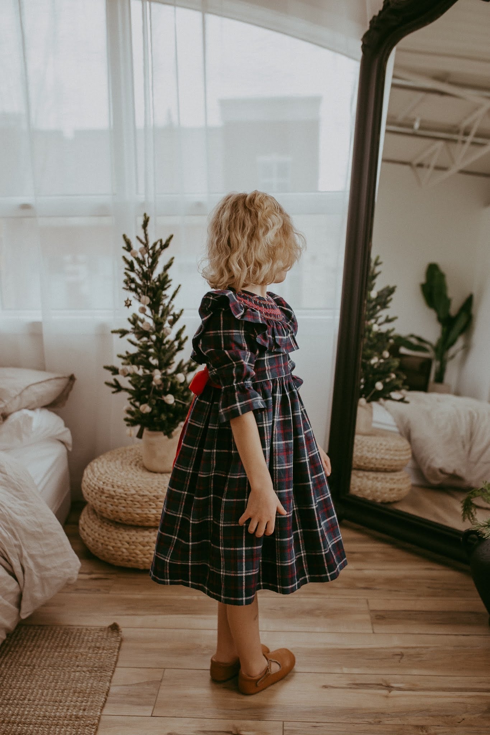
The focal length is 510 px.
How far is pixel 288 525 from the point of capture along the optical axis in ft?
3.71

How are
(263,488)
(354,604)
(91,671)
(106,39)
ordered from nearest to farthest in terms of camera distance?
(263,488)
(91,671)
(354,604)
(106,39)

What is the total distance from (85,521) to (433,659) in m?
1.23

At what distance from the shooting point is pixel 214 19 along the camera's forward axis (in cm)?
196

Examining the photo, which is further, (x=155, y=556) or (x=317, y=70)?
(x=317, y=70)

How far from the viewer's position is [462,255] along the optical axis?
1.73m

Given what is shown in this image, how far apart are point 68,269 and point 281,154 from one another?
1.00 metres

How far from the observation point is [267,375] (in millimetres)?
1124

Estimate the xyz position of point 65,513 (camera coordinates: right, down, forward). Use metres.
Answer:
(-0.76, 0.62, 2.17)

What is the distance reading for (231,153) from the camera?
207 cm

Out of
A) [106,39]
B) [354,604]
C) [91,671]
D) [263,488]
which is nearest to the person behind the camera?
[263,488]

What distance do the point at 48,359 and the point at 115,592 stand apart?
1027mm

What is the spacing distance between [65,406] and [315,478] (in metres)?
1.46

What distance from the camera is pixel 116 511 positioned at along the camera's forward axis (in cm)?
175

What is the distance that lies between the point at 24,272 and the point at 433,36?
1767 mm

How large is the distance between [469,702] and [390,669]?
0.64 ft

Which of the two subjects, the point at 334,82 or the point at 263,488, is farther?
the point at 334,82

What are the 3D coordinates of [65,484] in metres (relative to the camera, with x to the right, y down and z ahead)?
(-0.75, 0.49, 2.15)

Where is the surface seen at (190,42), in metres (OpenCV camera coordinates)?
(-0.21, -1.24, 1.97)

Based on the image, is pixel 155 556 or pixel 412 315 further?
pixel 412 315

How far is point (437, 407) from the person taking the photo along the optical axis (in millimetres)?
1823

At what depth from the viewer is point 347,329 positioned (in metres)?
2.02

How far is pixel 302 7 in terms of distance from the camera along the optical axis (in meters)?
1.96
